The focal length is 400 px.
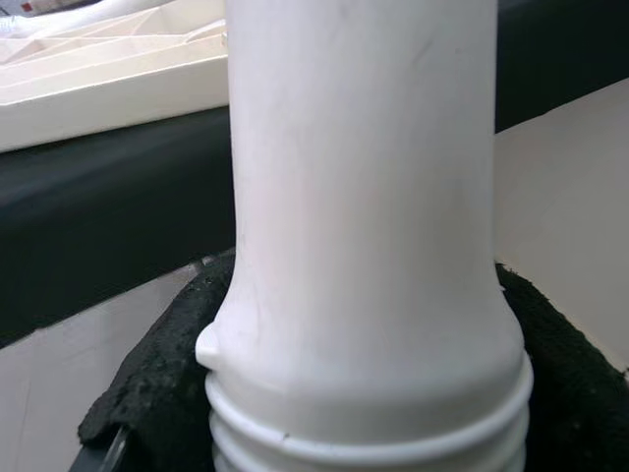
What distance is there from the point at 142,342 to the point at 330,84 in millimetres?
48

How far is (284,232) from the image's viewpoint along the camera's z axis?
57 mm

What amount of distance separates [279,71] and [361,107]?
0.013m

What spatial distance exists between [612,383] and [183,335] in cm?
6.4

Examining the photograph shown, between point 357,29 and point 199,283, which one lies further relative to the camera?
point 199,283

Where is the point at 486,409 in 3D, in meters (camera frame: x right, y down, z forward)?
(0.024, 0.025, 0.056)

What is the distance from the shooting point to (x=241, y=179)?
63 mm

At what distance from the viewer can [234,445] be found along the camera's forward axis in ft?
0.194

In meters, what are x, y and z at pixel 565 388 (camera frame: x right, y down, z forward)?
(0.037, 0.023, 0.059)

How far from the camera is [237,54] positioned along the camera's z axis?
2.48 inches

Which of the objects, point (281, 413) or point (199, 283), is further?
point (199, 283)

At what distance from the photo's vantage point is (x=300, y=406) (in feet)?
0.177

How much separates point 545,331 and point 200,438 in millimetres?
58

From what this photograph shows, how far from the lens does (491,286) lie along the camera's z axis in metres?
0.061

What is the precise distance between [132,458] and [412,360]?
4.1 centimetres

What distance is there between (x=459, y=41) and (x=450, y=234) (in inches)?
1.08

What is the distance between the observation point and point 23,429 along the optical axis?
0.813 m

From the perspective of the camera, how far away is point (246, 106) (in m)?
0.062

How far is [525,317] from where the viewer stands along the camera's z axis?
0.068m

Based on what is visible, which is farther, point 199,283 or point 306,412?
point 199,283

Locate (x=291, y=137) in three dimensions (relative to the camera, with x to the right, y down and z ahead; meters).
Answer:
(-0.004, -0.014, 0.057)
